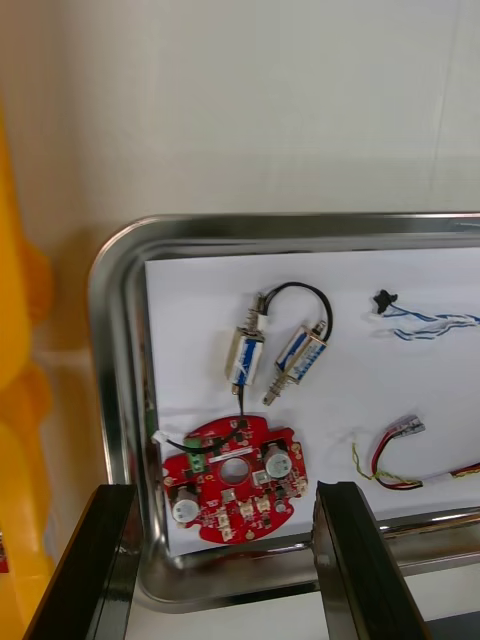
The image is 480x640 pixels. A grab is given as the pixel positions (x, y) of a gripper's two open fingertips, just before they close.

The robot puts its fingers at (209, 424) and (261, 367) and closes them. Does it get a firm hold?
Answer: No

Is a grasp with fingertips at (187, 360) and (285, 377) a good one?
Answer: No

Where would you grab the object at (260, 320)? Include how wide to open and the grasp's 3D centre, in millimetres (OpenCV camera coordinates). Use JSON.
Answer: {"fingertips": [[214, 349], [268, 360]], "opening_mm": 34, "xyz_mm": [7, 26, 232]}

